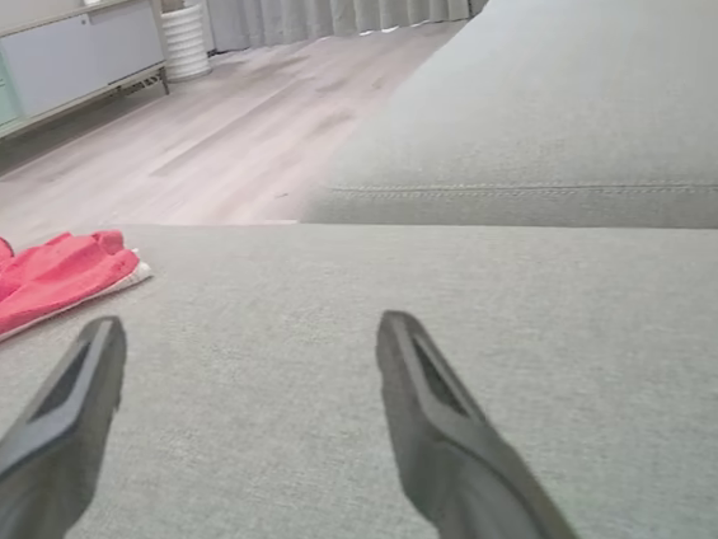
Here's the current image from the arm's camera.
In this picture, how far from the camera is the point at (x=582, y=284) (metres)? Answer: 0.342 m.
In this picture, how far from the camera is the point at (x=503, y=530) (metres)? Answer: 0.072 m.
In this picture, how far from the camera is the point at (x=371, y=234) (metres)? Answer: 0.452 m.
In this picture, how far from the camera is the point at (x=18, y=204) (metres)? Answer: 1.905 m.
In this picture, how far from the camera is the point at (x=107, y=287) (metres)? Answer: 0.399 m.
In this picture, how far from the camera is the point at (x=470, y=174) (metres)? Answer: 0.613 m.
